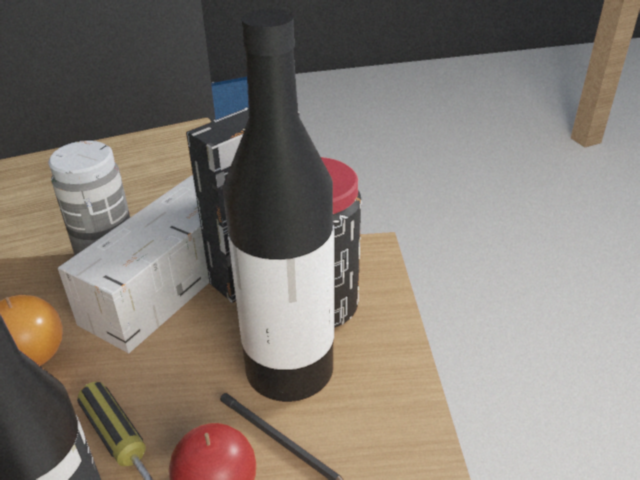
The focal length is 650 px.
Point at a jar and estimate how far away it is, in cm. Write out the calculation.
Pixel: (88, 192)
Opposite edges: (75, 143), (103, 235)
Apparent size = √((103 - 75)² + (235 - 143)²) = 96 px
Actual size ≈ 8.9 cm
Distance from the camera = focal length · actual size / apparent size = 650 · 8.9 / 96 = 60.3 cm
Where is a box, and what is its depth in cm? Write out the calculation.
Pixel: (139, 270)
Opposite edges: (76, 322), (201, 235)
Apparent size = √((201 - 76)² + (322 - 235)²) = 152 px
Actual size ≈ 13.7 cm
Distance from the camera = focal length · actual size / apparent size = 650 · 13.7 / 152 = 58.6 cm
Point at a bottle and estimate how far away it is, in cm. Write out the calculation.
Pixel: (280, 225)
Opposite edges: (225, 206), (332, 204)
Apparent size = √((332 - 225)² + (206 - 204)²) = 107 px
Actual size ≈ 7.2 cm
Distance from the camera = focal length · actual size / apparent size = 650 · 7.2 / 107 = 43.7 cm
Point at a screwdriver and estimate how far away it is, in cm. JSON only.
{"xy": [113, 426], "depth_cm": 48.9}
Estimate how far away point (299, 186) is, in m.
0.419
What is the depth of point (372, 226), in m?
2.061
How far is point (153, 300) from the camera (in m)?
0.584
